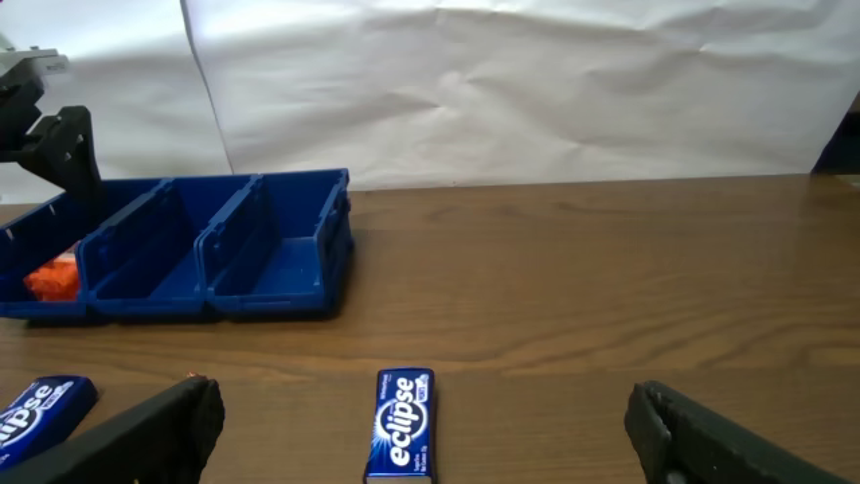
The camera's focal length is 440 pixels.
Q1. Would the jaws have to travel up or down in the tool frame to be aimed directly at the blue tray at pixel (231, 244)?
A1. In the gripper's frame, pointing straight at the blue tray at pixel (231, 244) requires the gripper to move down.

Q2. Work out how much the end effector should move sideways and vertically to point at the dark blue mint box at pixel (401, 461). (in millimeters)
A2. 16 millimetres to the left and 146 millimetres down should do it.

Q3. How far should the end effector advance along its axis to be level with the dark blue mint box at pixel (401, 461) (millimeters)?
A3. Approximately 83 millimetres.

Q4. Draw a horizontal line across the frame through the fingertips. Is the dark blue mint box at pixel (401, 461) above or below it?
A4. In the frame, the dark blue mint box at pixel (401, 461) is below the fingertips.

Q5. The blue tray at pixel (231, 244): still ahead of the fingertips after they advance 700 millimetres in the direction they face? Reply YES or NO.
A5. NO

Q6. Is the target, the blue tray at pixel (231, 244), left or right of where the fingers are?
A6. I'd say left.

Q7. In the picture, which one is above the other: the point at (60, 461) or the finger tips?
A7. The finger tips appear above the point at (60, 461) in the picture.

